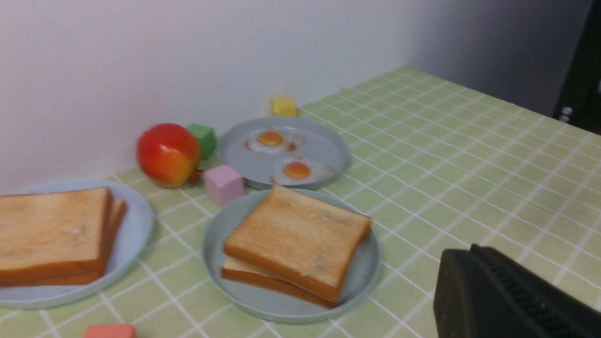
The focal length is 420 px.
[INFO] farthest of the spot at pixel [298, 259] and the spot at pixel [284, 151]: spot at pixel [284, 151]
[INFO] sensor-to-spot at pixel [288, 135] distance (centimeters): 66.0
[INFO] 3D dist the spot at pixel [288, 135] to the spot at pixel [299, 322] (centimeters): 34.2
